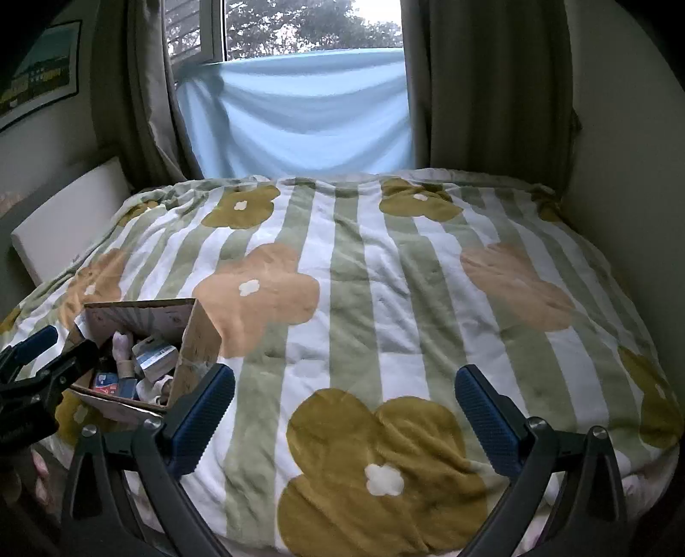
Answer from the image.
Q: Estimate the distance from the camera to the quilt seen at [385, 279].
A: 0.483 m.
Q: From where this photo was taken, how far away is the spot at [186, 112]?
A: 0.953 m.
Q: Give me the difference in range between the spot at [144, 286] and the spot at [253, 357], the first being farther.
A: 0.144 m.
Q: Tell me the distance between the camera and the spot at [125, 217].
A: 0.679 m.
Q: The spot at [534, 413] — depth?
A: 0.266 m.
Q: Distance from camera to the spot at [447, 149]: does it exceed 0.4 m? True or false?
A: True.
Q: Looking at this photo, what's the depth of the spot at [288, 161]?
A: 1.193 m.
